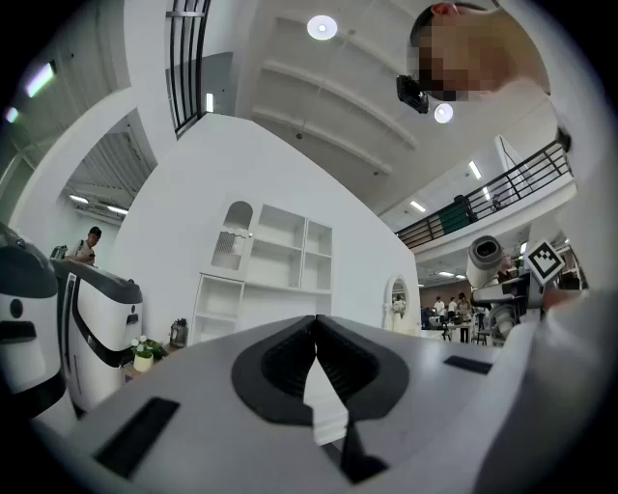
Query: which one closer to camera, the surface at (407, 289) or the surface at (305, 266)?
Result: the surface at (305, 266)
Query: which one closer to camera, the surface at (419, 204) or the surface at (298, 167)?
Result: the surface at (298, 167)
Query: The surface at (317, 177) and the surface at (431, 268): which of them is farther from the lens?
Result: the surface at (431, 268)
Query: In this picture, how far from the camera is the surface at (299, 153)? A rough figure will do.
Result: roughly 7 feet
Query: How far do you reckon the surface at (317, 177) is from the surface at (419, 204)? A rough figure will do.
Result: roughly 17 feet
